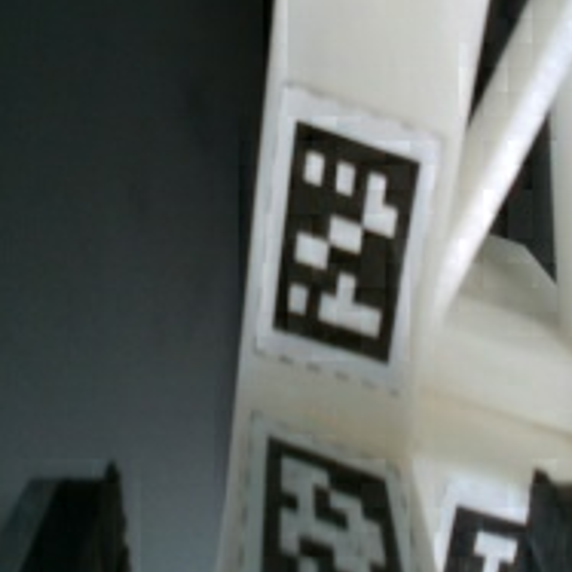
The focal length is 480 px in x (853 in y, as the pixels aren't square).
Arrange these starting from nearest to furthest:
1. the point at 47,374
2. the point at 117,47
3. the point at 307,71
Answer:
the point at 307,71, the point at 117,47, the point at 47,374

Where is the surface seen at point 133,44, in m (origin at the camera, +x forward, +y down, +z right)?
(0.155, -0.044, -0.049)

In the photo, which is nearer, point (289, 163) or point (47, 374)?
point (289, 163)

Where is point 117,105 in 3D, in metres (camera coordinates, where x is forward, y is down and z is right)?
(0.159, -0.033, -0.055)

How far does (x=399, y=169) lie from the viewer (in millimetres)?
81

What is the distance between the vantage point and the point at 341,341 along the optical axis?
8.5cm

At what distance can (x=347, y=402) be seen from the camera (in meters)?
0.09

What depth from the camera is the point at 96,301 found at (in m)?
0.17

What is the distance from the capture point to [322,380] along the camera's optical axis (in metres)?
0.09

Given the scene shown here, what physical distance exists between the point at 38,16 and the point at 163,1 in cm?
4.0

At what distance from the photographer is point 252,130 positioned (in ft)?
0.53

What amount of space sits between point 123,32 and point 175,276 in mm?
48

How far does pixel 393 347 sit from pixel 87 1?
121mm

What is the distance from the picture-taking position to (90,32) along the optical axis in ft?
0.51

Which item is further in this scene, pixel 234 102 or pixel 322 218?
pixel 234 102

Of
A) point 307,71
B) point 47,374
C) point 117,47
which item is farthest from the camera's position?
point 47,374

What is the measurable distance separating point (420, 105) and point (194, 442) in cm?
12.9

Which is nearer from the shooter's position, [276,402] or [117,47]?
[276,402]

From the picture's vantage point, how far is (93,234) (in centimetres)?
16.7

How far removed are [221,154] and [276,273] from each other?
85mm

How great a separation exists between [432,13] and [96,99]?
0.390ft

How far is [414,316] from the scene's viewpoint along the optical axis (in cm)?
8.5

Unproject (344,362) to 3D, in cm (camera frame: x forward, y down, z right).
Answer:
(8.5, 0.8, 1.0)
